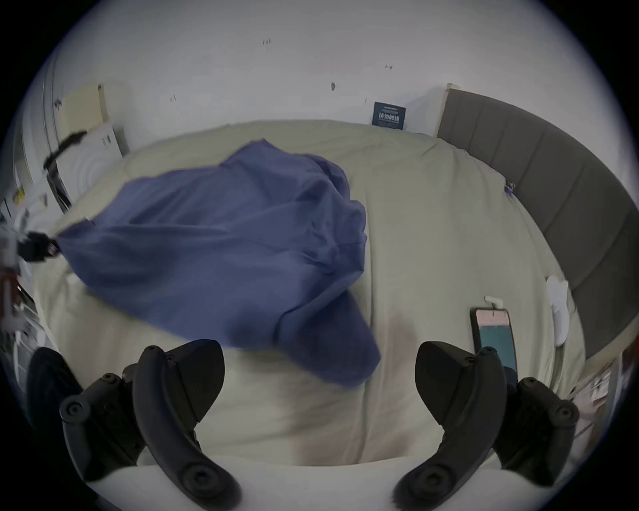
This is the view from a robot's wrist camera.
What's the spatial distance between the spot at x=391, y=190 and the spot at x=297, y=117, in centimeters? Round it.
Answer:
87 centimeters
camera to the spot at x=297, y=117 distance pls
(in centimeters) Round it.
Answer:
84 centimeters
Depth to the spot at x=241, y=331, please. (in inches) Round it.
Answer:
7 inches
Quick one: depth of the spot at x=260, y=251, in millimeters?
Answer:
225 millimeters
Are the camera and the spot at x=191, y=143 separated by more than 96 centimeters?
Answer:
nope
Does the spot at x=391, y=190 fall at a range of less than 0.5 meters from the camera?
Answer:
yep
